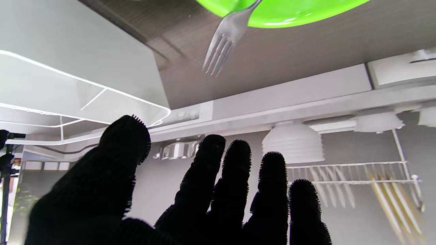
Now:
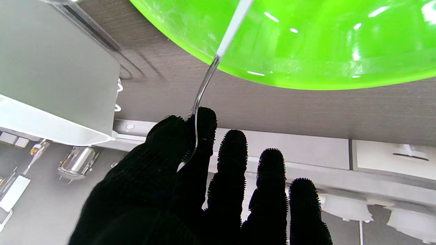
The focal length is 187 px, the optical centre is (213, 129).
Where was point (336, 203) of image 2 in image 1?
[366, 122]
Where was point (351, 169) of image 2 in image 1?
[373, 89]
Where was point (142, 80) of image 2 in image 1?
[165, 67]
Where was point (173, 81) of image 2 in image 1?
[194, 58]
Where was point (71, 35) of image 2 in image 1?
[117, 34]
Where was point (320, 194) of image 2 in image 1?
[350, 119]
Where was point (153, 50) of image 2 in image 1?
[175, 31]
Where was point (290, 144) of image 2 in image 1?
[310, 85]
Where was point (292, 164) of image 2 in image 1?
[317, 102]
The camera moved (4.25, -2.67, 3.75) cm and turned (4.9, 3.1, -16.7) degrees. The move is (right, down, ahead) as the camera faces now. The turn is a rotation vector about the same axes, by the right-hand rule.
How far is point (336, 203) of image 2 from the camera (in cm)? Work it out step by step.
In image 1: (366, 122)
Lens distortion: small
Corrected for the turn = (366, 122) rotated by (-4.9, -3.1, 16.7) degrees = (345, 179)
Shift in y = 179 - 203 = -24 px
Pixels from centre = 179 - 129 = 50 px
Depth = (focal length * move down - pixels from centre * move ahead) / shift = (187 * (-2.67) - 50 * 3.75) / (-24) = (-499.29 - 187.5) / (-24) = -686.79 / (-24) = 28.6 cm
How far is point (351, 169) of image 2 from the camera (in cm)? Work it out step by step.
In image 1: (373, 89)
Lens distortion: small
Corrected for the turn = (373, 89) rotated by (-4.9, -3.1, 16.7) degrees = (358, 150)
Shift in y = 150 - 169 = -19 px
Pixels from centre = 150 - 129 = 21 px
Depth = (focal length * move down - pixels from centre * move ahead) / shift = (187 * (-2.67) - 21 * 3.75) / (-19) = (-499.29 - 78.75) / (-19) = -578.04 / (-19) = 30.4 cm
